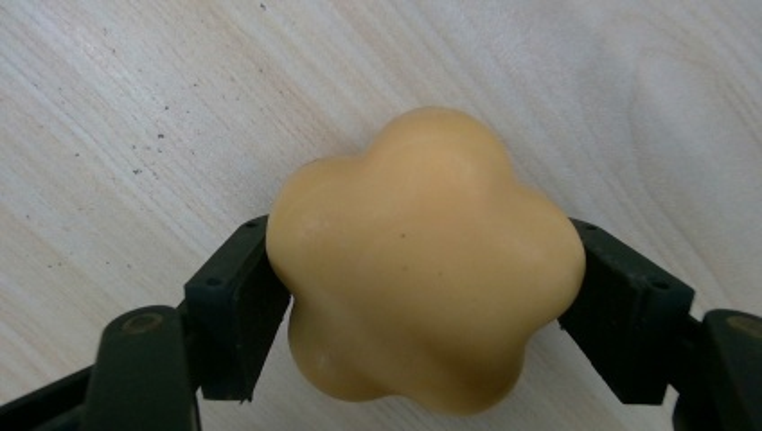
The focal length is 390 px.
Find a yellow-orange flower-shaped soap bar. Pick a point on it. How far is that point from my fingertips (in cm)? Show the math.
Where the fingertips would meet: at (411, 238), depth ≈ 11.2 cm
Yellow-orange flower-shaped soap bar: at (426, 255), depth ≈ 6.7 cm
Forward = object depth - fingertip depth = 6.7 - 11.2 = -4.5 cm
Right of the fingertips ≈ -0.1 cm
Down from the fingertips ≈ 0.0 cm
Total distance = √(forward² + right² + down²) = √((-4.5)² + (-0.1)² + 0.0²) = 4.5 cm
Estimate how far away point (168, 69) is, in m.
0.10
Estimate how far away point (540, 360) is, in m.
0.12
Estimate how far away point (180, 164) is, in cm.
10.5
